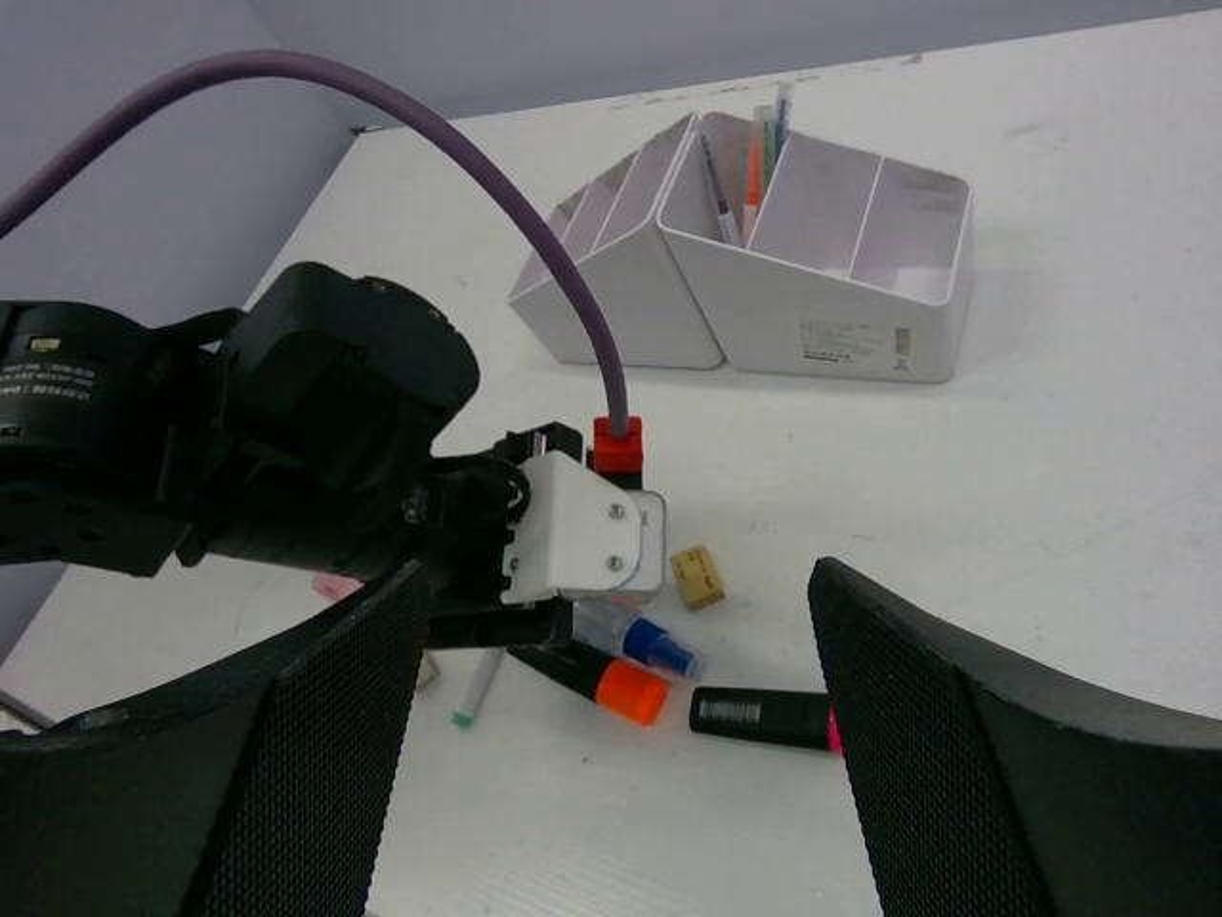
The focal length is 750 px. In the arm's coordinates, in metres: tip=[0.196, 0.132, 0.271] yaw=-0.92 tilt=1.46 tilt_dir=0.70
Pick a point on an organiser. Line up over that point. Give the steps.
Organiser: pixel (755, 163)
Where the gripper would land: (847, 788)
Offset right in the picture ≈ 0.016 m (measured in the arm's xy plane; from this camera angle, the point appears left of the landing spot)
Offset up in the picture ≈ 0.322 m
Picture right, in the arm's axes = (cos(yaw), sin(yaw)) = (cos(-0.92), sin(-0.92)) = (0.606, -0.796)
Picture up, in the arm's axes = (-sin(yaw), cos(yaw)) = (0.796, 0.606)
Move = offset right * picture right + offset up * picture up = 0.016 * (0.606, -0.796) + 0.322 * (0.796, 0.606) = (0.266, 0.182) m
Target = tip + move = (0.196, 0.132) + (0.266, 0.182) = (0.462, 0.314) m
Distance to move = sqrt(0.266^2 + 0.182^2) = 0.322 m
Lined up before the move (within 0.02 m)? 0.322 >= 0.02, so no
